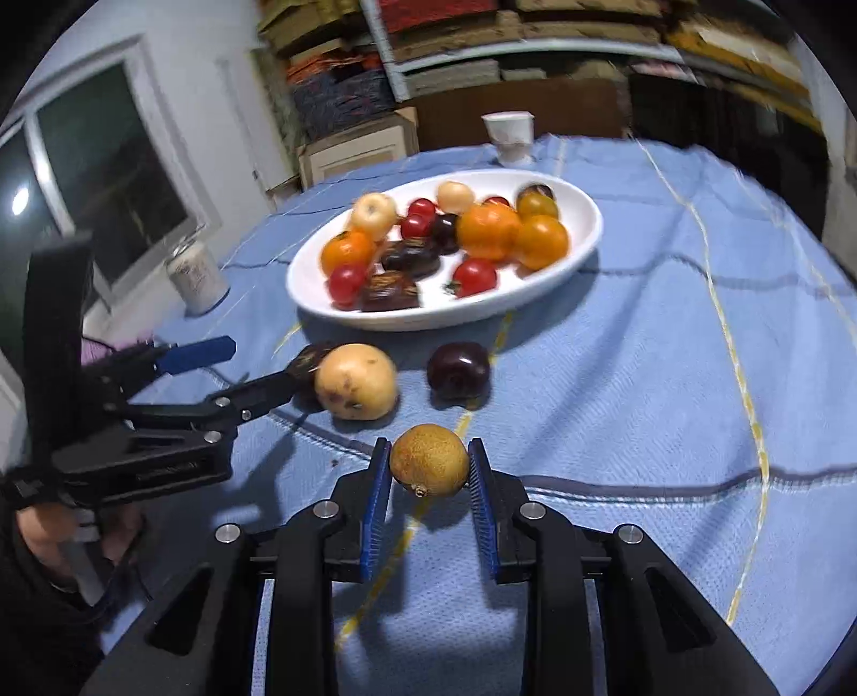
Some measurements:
The range from the camera to the small brown longan at <429, 466> is 4.1 inches.
The small brown longan at <429, 466> is roughly 1.1 inches across.
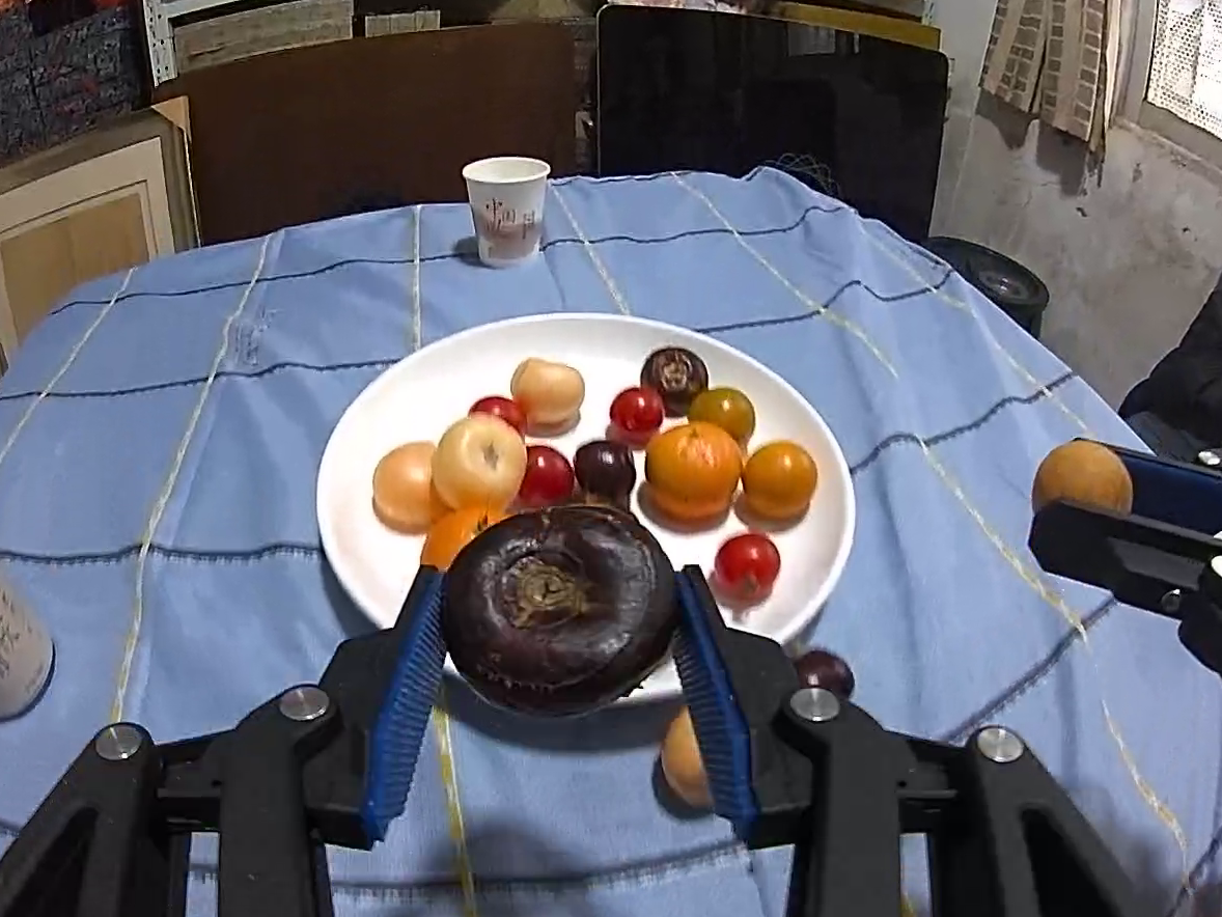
The range from the camera to the paper cup at <505, 211> is 19.8 inches.
The paper cup at <505, 211> is roughly 2.4 inches across.
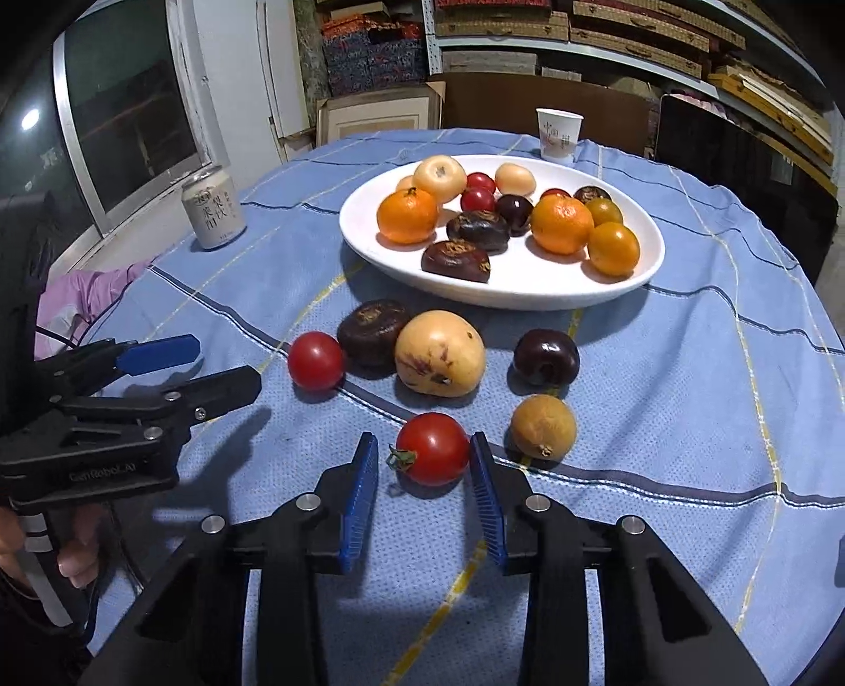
The range from the camera to the tomato at <433, 449> is 4.5 inches.
The tomato at <433, 449> is roughly 1.1 inches across.
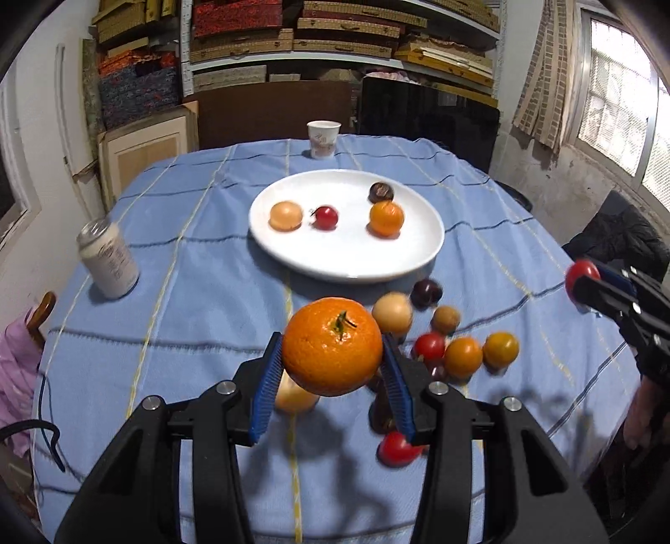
The range from the camera to the large orange mandarin at <332, 346> is 3.8 inches.
The large orange mandarin at <332, 346> is roughly 1.7 inches across.
